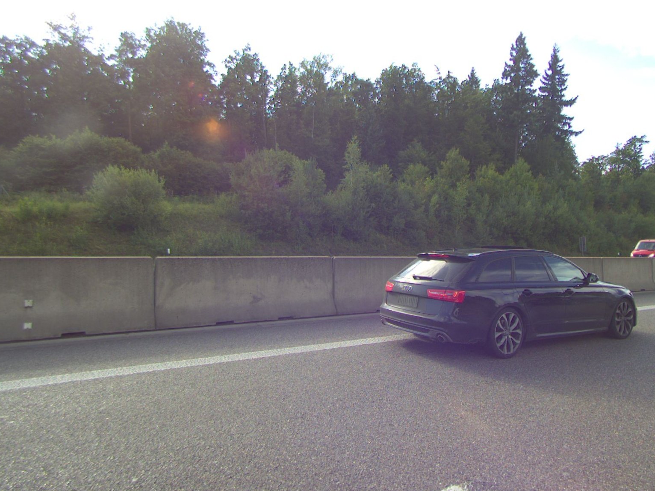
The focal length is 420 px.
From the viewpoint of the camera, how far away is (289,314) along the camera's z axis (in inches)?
320

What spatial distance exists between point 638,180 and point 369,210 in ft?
222

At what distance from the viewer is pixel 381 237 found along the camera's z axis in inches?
1431

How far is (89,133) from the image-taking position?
3394cm

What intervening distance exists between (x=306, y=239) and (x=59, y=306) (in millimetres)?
26083

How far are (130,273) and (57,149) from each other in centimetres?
3307

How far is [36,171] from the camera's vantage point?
32486 millimetres

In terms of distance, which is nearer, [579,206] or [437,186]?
[437,186]

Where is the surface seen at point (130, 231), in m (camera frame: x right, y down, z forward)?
(-12.68, -0.84, 27.14)

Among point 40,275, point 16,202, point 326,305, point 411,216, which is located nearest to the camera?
point 40,275

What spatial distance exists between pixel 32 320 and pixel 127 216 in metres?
21.9

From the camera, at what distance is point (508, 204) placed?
4620 centimetres

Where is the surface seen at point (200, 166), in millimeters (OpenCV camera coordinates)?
(-11738, -6995, 39033)

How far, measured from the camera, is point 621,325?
282 inches

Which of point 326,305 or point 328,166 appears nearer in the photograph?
point 326,305

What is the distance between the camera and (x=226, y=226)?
31.2 meters

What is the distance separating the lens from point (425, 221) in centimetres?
4011

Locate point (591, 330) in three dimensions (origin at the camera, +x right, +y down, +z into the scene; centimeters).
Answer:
(459, 141, 731)

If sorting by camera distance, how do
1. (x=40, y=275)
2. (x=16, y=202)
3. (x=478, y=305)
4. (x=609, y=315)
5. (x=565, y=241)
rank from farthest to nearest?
1. (x=565, y=241)
2. (x=16, y=202)
3. (x=609, y=315)
4. (x=40, y=275)
5. (x=478, y=305)

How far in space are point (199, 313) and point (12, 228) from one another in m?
23.3

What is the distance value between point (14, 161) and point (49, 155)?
2579 millimetres

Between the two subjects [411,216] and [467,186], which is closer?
[411,216]

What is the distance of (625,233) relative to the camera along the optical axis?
61.7 metres
